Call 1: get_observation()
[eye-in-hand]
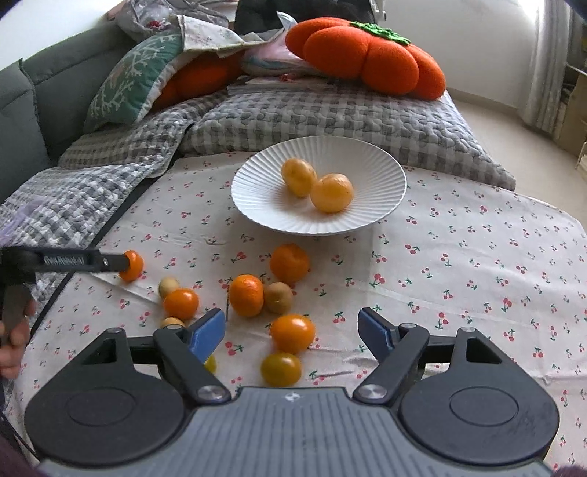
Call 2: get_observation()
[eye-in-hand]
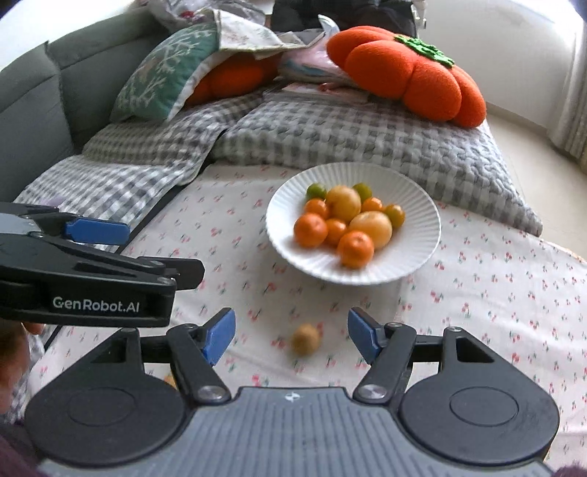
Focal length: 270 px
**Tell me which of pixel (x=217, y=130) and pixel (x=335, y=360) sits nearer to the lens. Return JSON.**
{"result": "pixel (x=335, y=360)"}

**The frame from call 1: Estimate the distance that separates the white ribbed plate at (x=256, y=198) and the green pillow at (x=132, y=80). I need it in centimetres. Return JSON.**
{"result_cm": 45.3}

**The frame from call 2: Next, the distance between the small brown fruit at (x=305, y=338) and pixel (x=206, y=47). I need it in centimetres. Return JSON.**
{"result_cm": 61.0}

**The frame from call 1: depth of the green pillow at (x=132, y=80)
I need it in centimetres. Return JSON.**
{"result_cm": 44.2}

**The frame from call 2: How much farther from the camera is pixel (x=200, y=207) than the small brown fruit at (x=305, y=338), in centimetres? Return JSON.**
{"result_cm": 17.3}

